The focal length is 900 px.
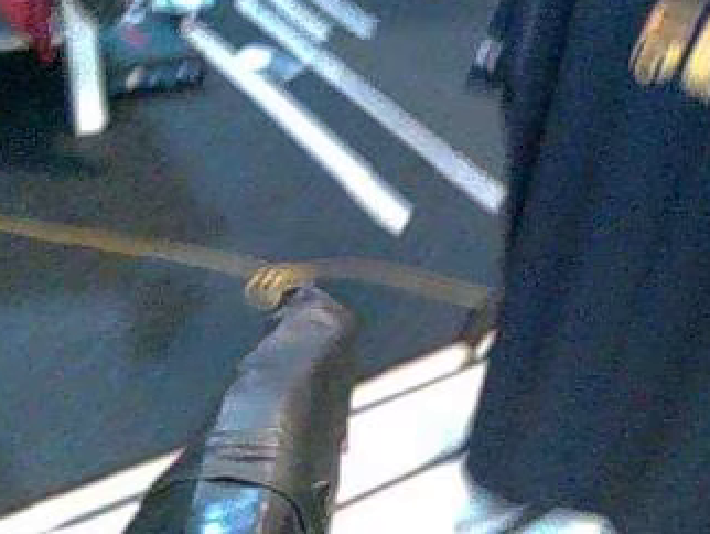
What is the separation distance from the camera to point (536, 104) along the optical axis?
0.722 m

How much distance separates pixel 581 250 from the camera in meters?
0.716

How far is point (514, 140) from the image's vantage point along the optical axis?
0.752m

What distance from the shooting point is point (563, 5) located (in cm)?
67.4

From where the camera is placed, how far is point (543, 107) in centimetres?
72.1

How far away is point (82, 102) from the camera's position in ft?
5.264

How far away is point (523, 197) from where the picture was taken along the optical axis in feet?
2.526
